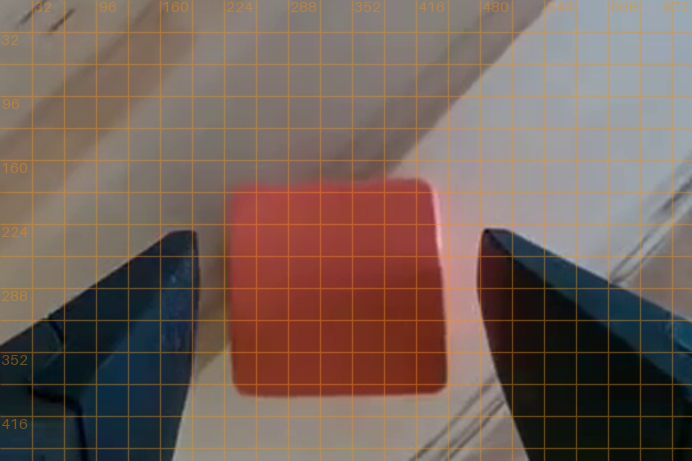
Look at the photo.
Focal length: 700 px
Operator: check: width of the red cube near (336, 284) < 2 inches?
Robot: yes
